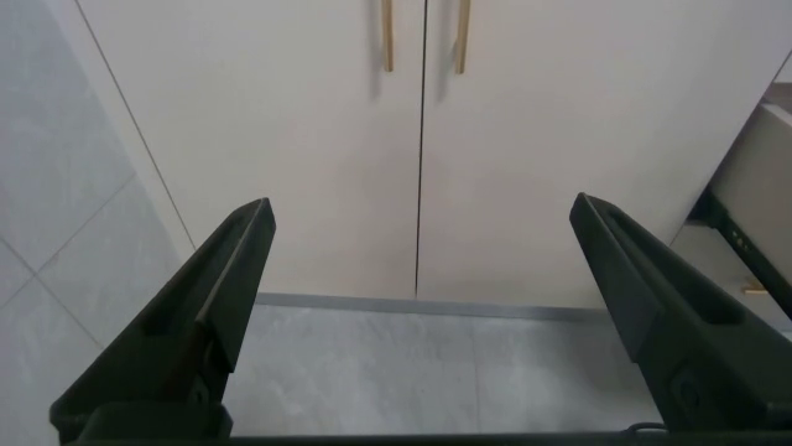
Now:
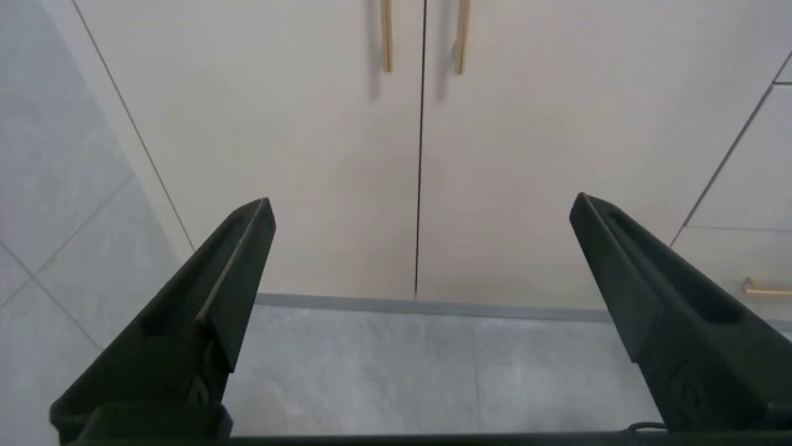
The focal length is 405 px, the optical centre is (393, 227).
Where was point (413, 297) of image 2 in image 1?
[414, 297]
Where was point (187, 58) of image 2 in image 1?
[189, 58]
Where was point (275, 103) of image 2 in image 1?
[276, 102]
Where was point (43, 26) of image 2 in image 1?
[46, 26]
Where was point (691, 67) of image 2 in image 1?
[691, 67]
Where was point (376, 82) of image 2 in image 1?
[377, 81]
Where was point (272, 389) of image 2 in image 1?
[273, 389]
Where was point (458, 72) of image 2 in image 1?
[459, 71]
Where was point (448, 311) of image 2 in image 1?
[449, 311]
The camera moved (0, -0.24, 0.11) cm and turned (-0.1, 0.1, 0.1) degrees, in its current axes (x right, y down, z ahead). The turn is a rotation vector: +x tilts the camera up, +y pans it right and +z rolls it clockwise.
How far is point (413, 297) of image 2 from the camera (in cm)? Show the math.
In image 1: (414, 297)
Lens distortion: small
Corrected for the turn = (414, 297) rotated by (0.1, -0.1, -0.1) degrees = (413, 296)
Shift in y = 296 − 297 = -1 px, too small to triangulate
Depth by eye ≈ 77.3 cm
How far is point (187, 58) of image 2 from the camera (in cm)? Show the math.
In image 1: (189, 58)
Lens distortion: small
Corrected for the turn = (189, 58) rotated by (0.1, -0.1, -0.1) degrees = (188, 57)
Shift in x = 188 − 187 = 1 px, too small to triangulate
Depth by eye ≈ 46.5 cm
